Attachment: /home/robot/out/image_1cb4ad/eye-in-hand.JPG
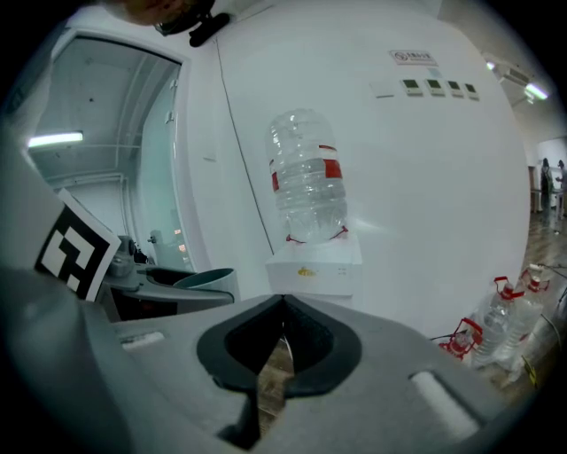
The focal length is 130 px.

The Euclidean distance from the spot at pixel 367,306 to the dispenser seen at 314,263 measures 531 mm.
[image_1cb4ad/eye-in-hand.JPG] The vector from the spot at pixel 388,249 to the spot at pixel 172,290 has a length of 699 mm.
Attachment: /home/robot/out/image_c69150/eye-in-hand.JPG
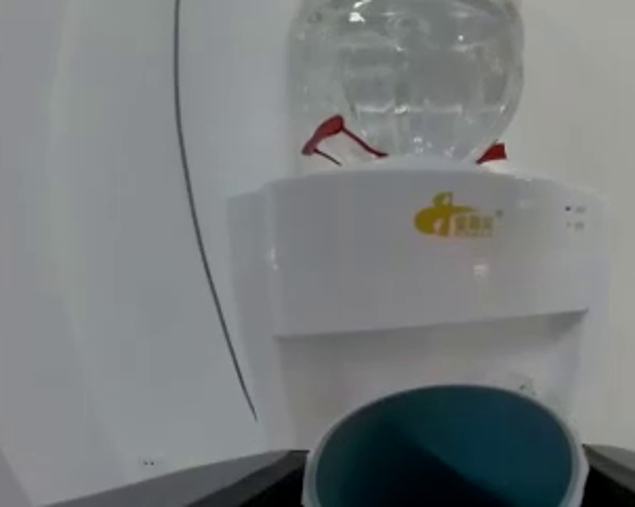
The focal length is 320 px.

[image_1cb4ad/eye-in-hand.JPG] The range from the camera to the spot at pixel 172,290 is 93 mm.
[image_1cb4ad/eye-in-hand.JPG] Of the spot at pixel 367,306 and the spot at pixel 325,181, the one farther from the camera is the spot at pixel 367,306.
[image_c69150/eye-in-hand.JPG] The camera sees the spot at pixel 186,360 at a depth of 521 mm.
